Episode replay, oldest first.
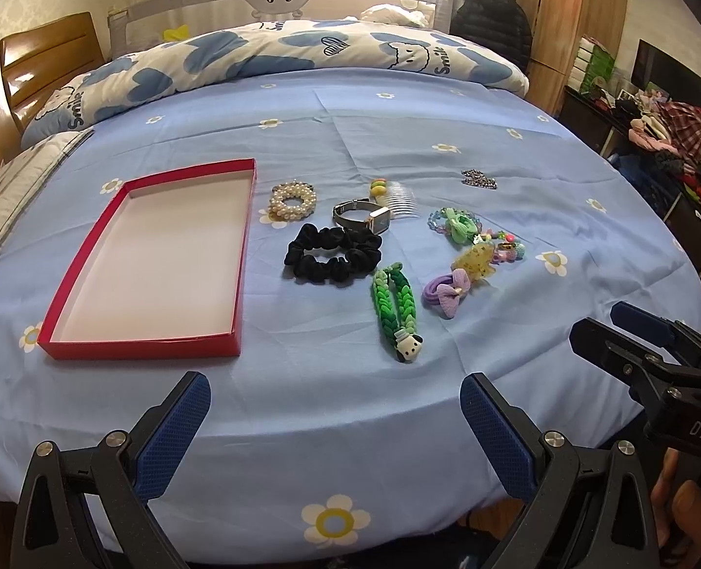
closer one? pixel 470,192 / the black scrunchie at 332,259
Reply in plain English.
Of pixel 470,192 and the black scrunchie at 332,259, the one in front from the camera's view is the black scrunchie at 332,259.
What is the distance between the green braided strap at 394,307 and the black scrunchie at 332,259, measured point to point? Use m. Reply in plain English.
The distance separating the green braided strap at 394,307 and the black scrunchie at 332,259 is roughly 0.070 m.
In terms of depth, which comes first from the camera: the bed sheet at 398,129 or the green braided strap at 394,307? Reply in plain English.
Of the bed sheet at 398,129 and the green braided strap at 394,307, the camera is closer to the green braided strap.
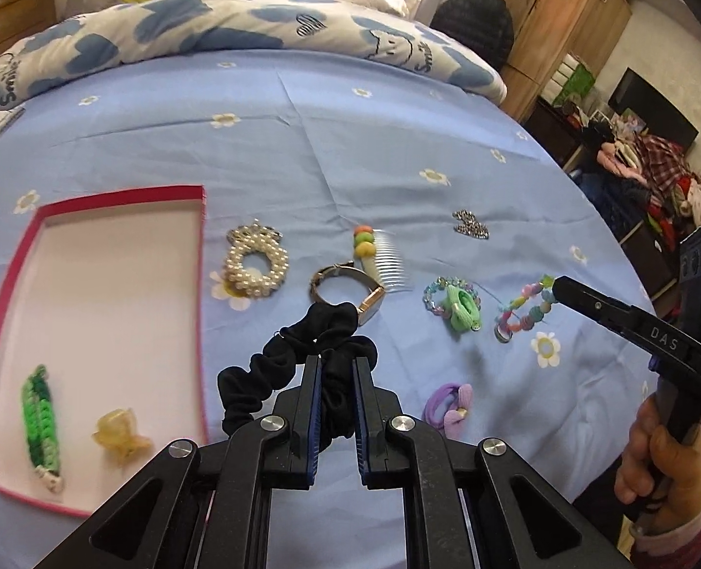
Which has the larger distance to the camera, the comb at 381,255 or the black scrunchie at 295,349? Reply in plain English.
Of the comb at 381,255 and the black scrunchie at 295,349, the more distant from the viewpoint is the comb.
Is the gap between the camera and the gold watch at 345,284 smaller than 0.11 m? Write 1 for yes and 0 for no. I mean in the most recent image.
0
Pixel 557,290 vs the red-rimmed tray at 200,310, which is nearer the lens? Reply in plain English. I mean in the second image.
Between pixel 557,290 and the red-rimmed tray at 200,310, the one closer to the camera is pixel 557,290.
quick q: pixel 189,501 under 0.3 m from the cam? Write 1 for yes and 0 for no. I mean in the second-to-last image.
1
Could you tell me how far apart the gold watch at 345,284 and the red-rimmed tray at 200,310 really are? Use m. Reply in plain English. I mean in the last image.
Going straight from the gold watch at 345,284 to the red-rimmed tray at 200,310 covers 0.128 m.
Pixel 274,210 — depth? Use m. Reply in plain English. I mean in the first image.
The picture puts pixel 274,210 at a depth of 0.329 m.
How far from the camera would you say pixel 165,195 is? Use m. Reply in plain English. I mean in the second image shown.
Seen from the camera, pixel 165,195 lies at a depth of 0.255 m.
